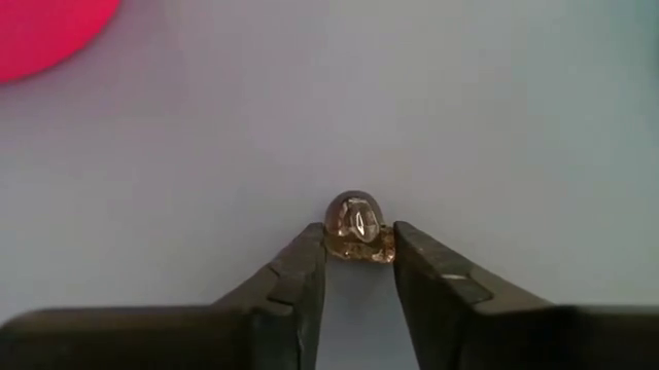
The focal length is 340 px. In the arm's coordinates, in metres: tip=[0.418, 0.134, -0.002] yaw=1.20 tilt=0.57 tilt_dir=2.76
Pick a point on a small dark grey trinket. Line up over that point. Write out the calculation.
Small dark grey trinket: at (354, 229)
Where the gripper would land: (361, 242)
Gap right in the picture ~ -0.003 m
Gap up in the picture ~ 0.003 m
Picture right, in the arm's axes = (cos(yaw), sin(yaw)) = (cos(1.20), sin(1.20)) = (0.362, 0.932)
Picture up, in the arm's axes = (-sin(yaw), cos(yaw)) = (-0.932, 0.362)
Move = gap right * picture right + gap up * picture up = -0.003 * (0.362, 0.932) + 0.003 * (-0.932, 0.362) = (-0.004, -0.002) m
Target = tip + move = (0.418, 0.134) + (-0.004, -0.002) = (0.414, 0.132) m
Distance to move = sqrt((-0.004)**2 + (-0.002)**2) = 0.004 m
Lined up already (within 0.02 m)? 0.004 < 0.02, so yes
